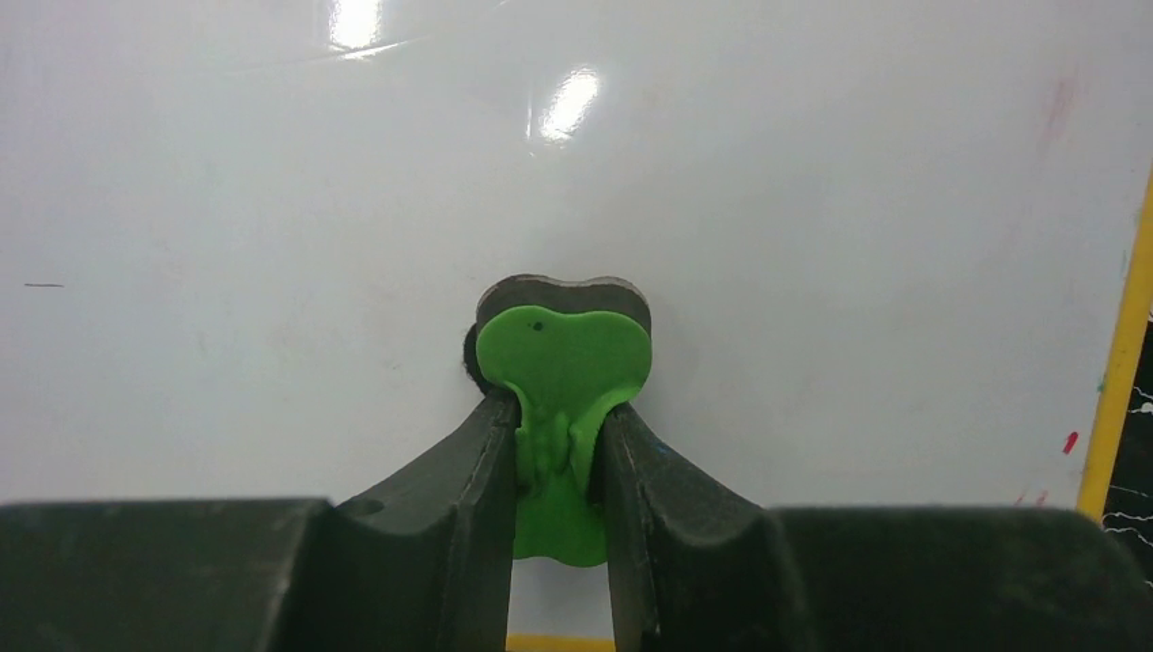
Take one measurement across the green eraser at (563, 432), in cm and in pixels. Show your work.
Physical span: about 6.3 cm
Edge pixels: (563, 281), (563, 561)
Span in the image = 561 - 281 = 280 px
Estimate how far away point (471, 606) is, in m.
0.077
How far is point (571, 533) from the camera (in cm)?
13.1
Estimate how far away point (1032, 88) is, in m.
0.158
